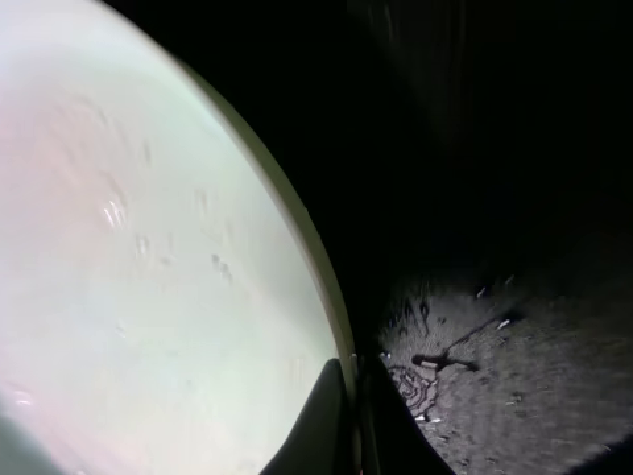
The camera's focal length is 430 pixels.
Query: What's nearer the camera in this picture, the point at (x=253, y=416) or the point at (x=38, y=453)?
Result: the point at (x=253, y=416)
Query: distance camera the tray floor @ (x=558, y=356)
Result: approx. 10.3 cm
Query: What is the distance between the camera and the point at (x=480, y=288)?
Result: approx. 10.5 cm
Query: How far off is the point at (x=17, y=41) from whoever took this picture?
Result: approx. 10.5 cm
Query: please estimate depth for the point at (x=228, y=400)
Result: approx. 11.5 cm
